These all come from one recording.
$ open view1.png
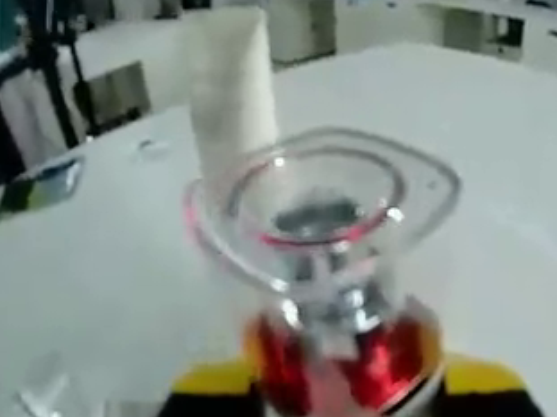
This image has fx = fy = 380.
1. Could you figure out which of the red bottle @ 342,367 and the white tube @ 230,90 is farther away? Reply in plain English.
Of the red bottle @ 342,367 and the white tube @ 230,90, the one farther from the camera is the white tube.
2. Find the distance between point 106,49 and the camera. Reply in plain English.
The camera's distance to point 106,49 comes out to 1682 millimeters.
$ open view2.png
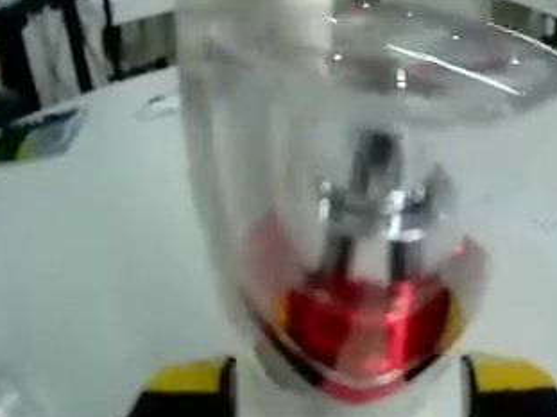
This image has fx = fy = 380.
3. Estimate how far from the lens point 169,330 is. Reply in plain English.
Point 169,330 is at a depth of 196 millimeters.
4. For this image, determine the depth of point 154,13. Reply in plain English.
Point 154,13 has a depth from the camera of 1607 millimeters.
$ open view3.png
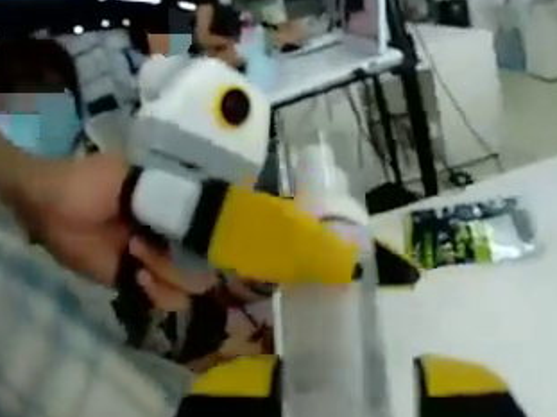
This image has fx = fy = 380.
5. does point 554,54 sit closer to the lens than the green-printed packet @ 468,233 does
No
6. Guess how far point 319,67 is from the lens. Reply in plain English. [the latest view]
In camera coordinates, point 319,67 has a depth of 545 millimeters.
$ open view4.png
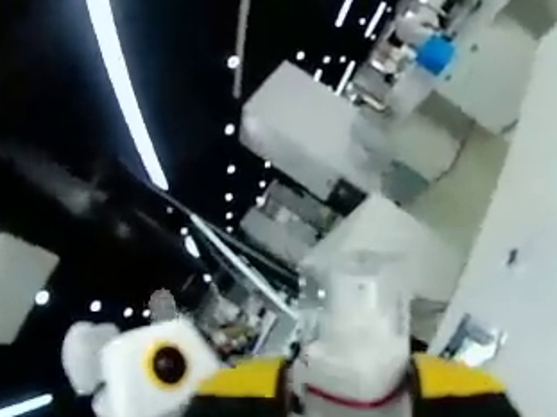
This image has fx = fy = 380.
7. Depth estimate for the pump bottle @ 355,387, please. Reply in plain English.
Measured from the camera, the pump bottle @ 355,387 is 100 millimeters away.
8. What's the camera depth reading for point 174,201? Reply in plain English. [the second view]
Measured from the camera, point 174,201 is 284 millimeters away.
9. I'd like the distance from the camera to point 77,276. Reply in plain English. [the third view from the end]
Point 77,276 is at a depth of 228 millimeters.
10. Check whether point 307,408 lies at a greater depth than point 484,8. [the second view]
No
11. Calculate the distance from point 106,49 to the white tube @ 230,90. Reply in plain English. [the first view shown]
Measured in 3D, the distance from point 106,49 to the white tube @ 230,90 is 1949 millimeters.
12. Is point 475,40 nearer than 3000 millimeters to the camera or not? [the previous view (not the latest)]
Yes
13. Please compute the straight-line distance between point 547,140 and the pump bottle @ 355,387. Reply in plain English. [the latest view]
The vector from point 547,140 to the pump bottle @ 355,387 has a length of 609 millimeters.
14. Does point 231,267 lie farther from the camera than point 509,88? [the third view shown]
No
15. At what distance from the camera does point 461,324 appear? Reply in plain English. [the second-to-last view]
Looking through the camera, point 461,324 is about 283 millimeters away.
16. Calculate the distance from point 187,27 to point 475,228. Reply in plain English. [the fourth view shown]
The Euclidean distance from point 187,27 to point 475,228 measures 2830 millimeters.
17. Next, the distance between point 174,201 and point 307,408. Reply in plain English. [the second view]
Point 174,201 and point 307,408 sit about 185 millimeters from each other.
